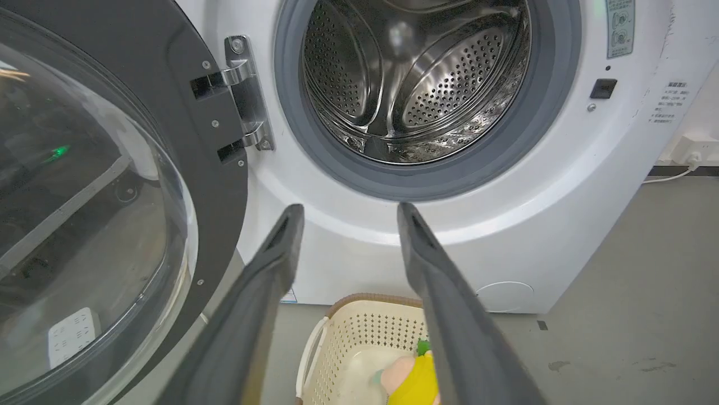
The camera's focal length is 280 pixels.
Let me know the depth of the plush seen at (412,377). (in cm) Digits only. 43.5
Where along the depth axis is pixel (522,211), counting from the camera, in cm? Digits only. 40.1
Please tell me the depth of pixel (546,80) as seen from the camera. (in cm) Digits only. 30.3
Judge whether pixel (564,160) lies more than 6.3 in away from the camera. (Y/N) Y.
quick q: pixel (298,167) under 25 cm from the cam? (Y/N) N.
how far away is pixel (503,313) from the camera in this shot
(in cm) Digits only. 59.2
